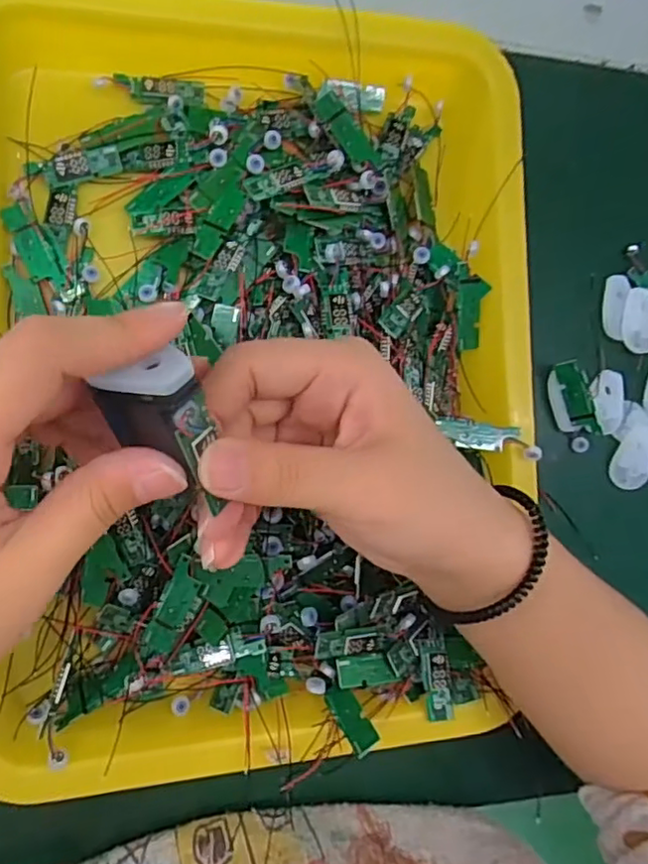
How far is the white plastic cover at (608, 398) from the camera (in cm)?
32.5
